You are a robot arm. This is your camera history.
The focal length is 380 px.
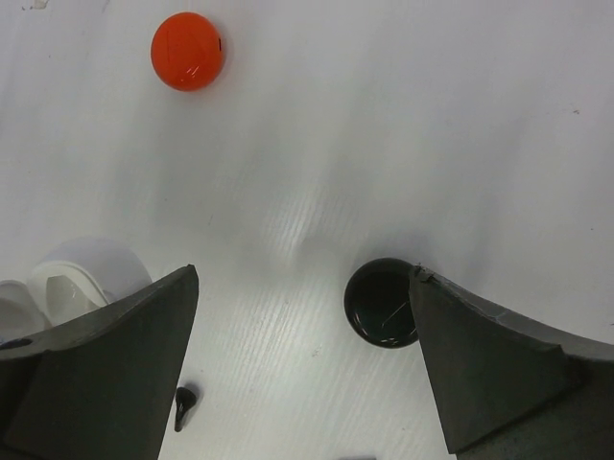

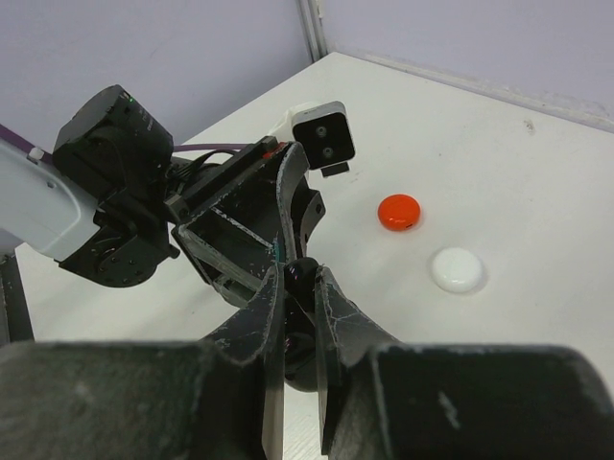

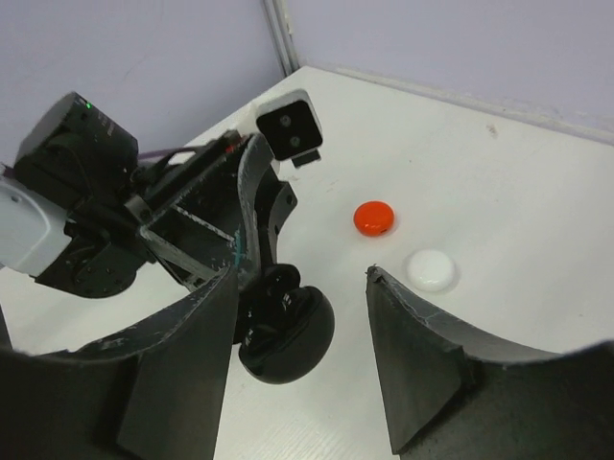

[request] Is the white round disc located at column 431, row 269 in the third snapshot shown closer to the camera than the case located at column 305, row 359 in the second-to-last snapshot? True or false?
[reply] False
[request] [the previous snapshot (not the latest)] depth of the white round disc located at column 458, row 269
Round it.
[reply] 0.37 m
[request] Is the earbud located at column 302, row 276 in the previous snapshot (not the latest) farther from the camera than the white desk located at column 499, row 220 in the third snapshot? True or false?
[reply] False
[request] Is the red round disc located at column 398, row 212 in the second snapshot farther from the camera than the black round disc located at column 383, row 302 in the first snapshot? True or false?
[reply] True
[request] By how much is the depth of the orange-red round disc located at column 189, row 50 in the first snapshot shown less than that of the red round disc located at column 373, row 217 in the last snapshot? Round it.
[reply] 0.22 m
